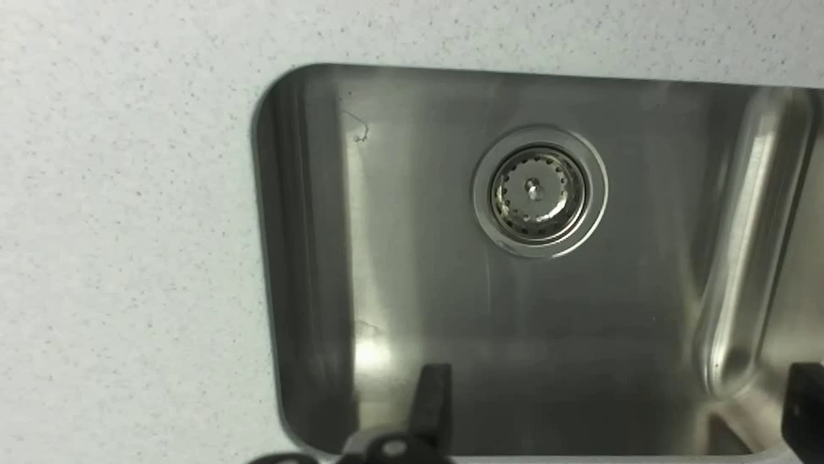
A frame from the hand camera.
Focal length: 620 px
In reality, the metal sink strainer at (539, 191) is 0.116 m wide.
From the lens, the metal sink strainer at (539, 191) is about 0.546 m away.
